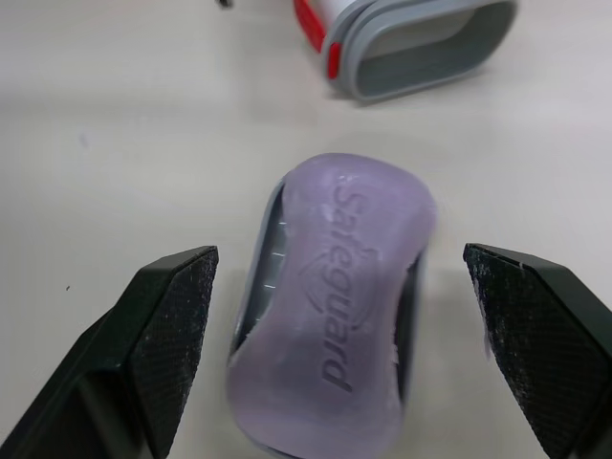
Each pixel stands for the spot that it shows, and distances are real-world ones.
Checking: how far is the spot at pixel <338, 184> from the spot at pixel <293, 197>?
0.6 inches
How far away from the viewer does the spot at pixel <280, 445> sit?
3.6 inches
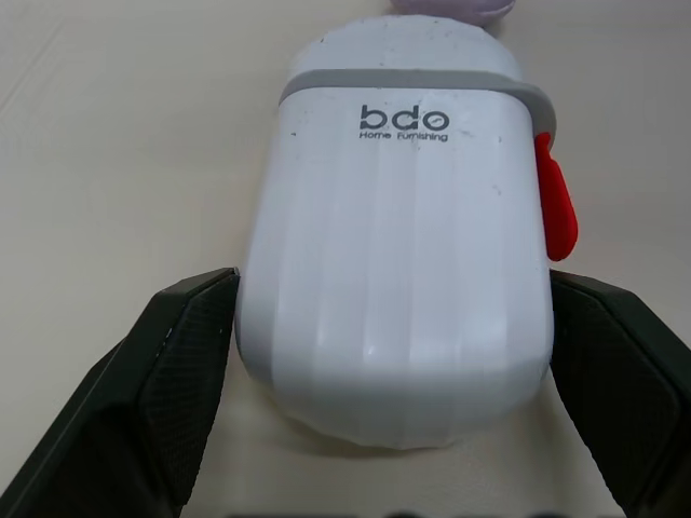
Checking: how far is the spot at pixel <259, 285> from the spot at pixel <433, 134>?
1.9 inches
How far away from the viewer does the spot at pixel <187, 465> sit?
2.8 inches
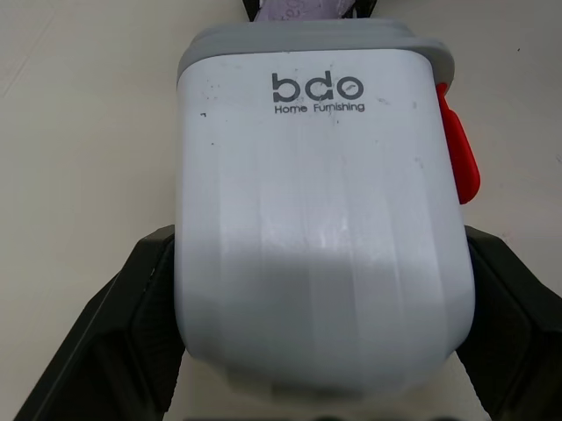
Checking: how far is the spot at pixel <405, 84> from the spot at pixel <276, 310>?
2.1 inches
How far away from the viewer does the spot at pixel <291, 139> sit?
2.8 inches
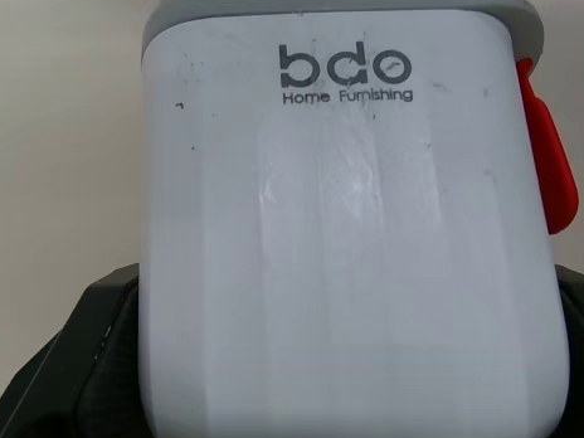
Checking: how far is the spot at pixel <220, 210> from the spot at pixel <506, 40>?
2.1 inches
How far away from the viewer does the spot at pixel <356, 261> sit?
2.6 inches
